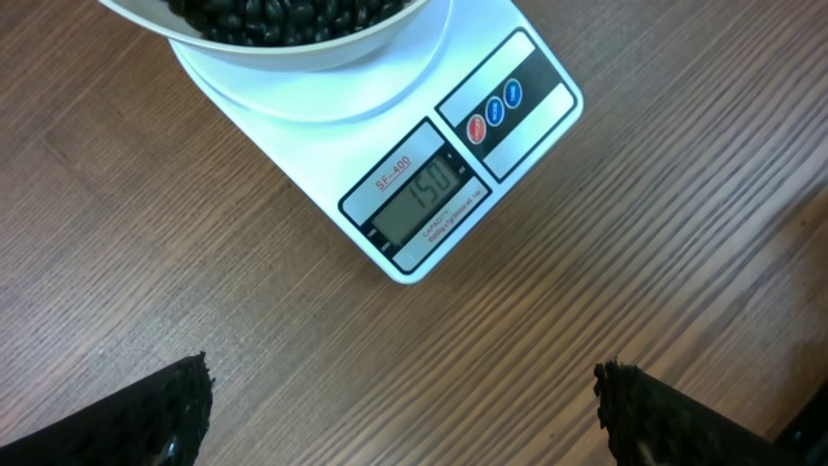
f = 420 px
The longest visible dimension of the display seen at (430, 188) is 5.1 centimeters.
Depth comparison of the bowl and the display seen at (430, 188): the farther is the display.
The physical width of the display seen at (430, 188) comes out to 2.1 centimeters.
